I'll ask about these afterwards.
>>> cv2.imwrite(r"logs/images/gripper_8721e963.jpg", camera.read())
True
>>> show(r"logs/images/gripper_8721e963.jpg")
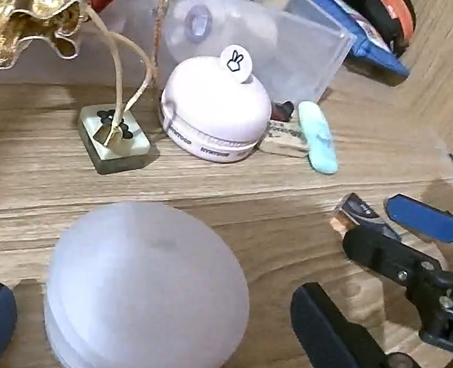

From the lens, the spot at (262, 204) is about 7.7 inches away.
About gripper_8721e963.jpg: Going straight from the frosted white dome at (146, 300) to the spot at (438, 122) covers 18.8 inches.
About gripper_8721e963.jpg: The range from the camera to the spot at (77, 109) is 7.3 inches.
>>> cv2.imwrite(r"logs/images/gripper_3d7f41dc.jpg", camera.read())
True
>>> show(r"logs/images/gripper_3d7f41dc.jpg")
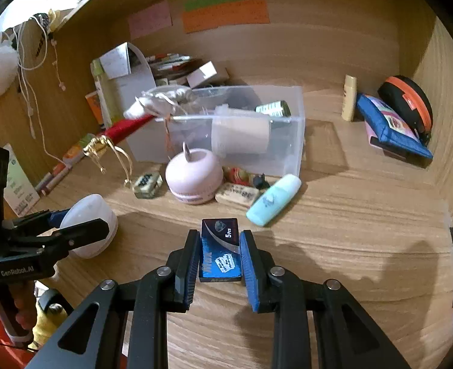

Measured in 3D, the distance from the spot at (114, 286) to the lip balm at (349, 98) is 17.4 inches.
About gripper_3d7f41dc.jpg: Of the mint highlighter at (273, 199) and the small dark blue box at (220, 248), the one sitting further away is the mint highlighter.
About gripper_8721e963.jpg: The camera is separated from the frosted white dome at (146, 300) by 3.7 inches.
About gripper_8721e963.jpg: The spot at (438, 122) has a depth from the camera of 17.0 inches.
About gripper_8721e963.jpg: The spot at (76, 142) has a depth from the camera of 6.7 inches.
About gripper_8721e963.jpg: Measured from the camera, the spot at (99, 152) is 6.1 inches away.
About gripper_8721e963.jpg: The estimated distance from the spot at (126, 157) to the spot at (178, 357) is 3.9 inches.
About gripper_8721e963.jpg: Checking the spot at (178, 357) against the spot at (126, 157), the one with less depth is the spot at (178, 357).
